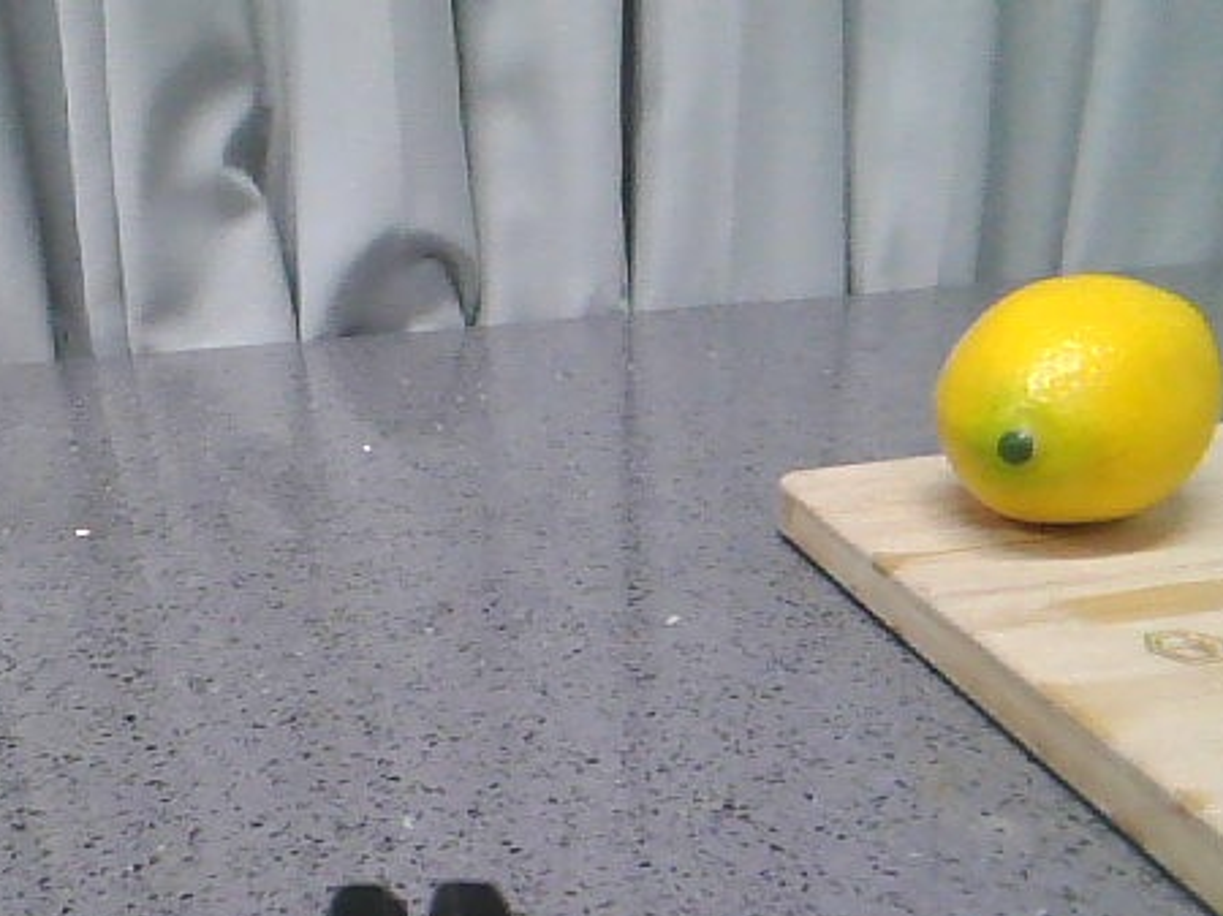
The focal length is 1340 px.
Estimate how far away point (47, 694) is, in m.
0.36
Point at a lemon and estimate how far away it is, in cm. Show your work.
Position in the image: (1083, 392)
Opposite edges: (1078, 275), (1078, 520)
Span in the image = 520 - 275 = 245 px
Real span ≈ 6.4 cm
Depth = focal length · real span / span in the image = 1340 · 6.4 / 245 = 35.0 cm
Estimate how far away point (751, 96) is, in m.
0.69
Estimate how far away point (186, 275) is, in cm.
71.2
